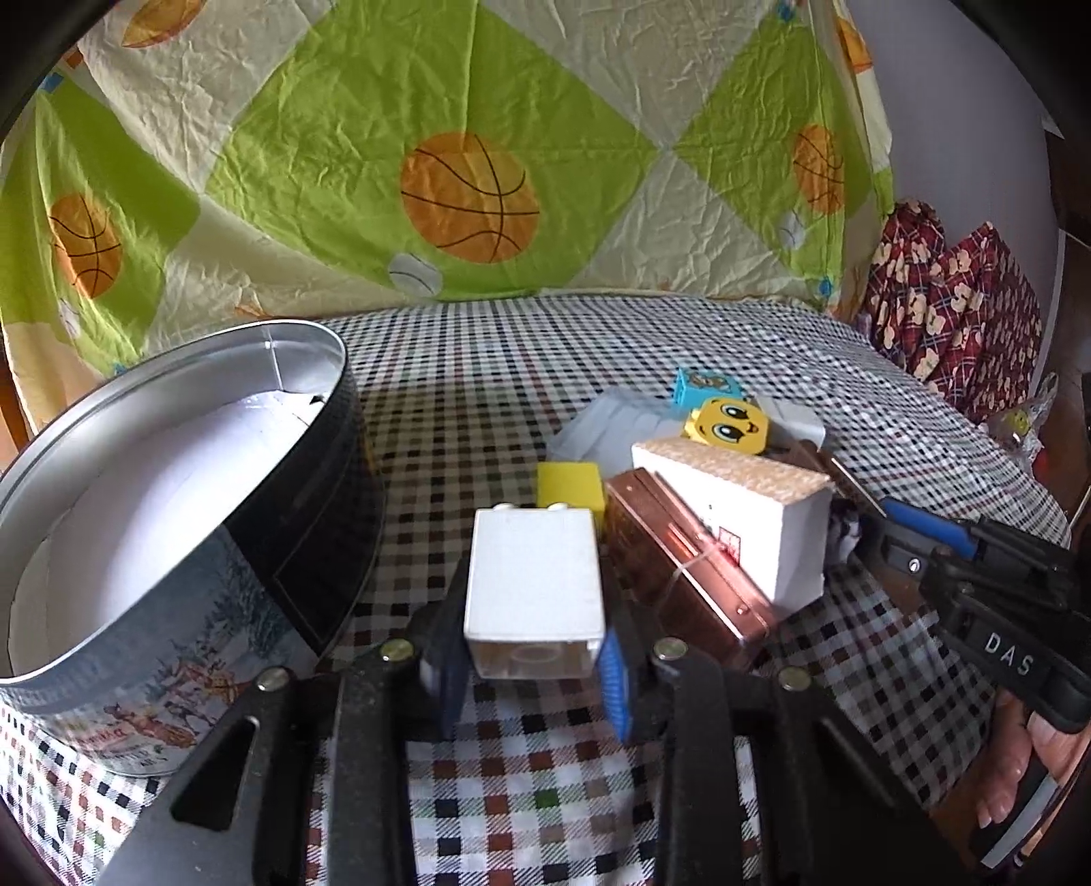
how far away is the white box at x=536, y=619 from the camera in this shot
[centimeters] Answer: 8.9 centimetres
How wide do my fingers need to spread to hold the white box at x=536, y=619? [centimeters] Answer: 3.1 centimetres
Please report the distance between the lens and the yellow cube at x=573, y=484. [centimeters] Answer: 15.7 centimetres
